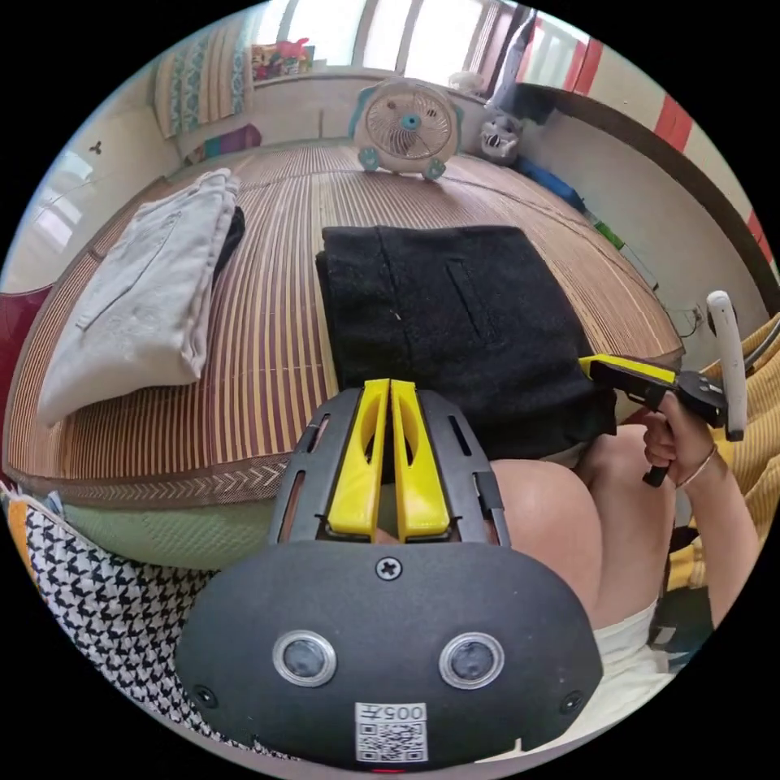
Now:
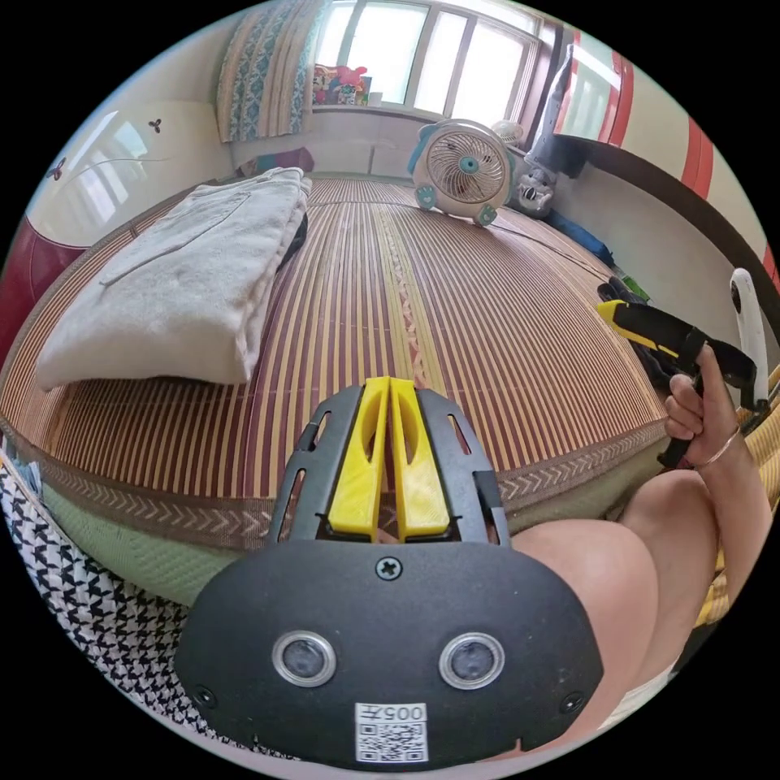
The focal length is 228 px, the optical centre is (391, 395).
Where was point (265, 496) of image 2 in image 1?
[226, 460]
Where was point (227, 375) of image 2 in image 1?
[183, 378]
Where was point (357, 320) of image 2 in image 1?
[285, 305]
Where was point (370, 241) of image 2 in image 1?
[304, 220]
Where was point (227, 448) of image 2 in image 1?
[197, 430]
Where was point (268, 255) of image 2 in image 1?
[197, 276]
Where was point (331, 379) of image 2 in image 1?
[265, 362]
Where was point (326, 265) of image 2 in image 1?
[261, 255]
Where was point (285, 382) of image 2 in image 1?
[231, 371]
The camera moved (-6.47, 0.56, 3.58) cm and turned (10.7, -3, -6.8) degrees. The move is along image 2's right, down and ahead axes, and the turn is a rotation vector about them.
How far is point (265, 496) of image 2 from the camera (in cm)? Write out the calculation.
In image 1: (226, 460)
Lens distortion: too large to triangulate
Depth by eye ≈ 12.9 cm
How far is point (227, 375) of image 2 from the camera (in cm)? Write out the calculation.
In image 1: (183, 378)
Lens distortion: too large to triangulate
Depth by eye ≈ 11.6 cm
